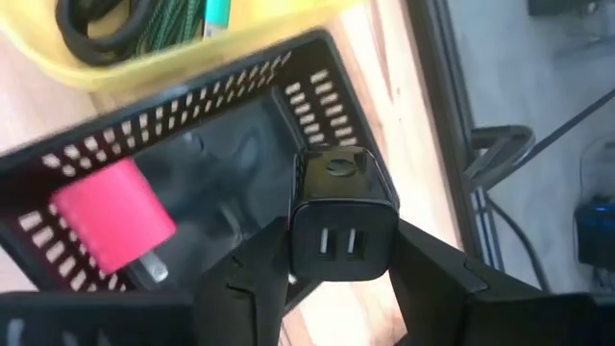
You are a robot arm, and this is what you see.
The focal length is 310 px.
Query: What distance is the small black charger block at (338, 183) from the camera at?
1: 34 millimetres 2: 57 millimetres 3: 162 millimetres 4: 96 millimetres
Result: 4: 96 millimetres
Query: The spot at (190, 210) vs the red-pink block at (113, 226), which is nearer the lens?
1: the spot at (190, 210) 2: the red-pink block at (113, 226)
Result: 2: the red-pink block at (113, 226)
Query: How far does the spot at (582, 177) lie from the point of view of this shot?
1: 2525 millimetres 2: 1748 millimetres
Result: 1: 2525 millimetres
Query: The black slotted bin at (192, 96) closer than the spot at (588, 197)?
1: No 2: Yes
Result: 2: Yes
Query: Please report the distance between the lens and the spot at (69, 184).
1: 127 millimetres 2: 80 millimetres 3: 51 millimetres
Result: 1: 127 millimetres
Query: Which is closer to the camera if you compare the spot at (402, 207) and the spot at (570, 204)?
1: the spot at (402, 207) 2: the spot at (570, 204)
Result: 1: the spot at (402, 207)
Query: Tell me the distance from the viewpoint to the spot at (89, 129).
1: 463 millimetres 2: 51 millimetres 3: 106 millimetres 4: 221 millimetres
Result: 3: 106 millimetres
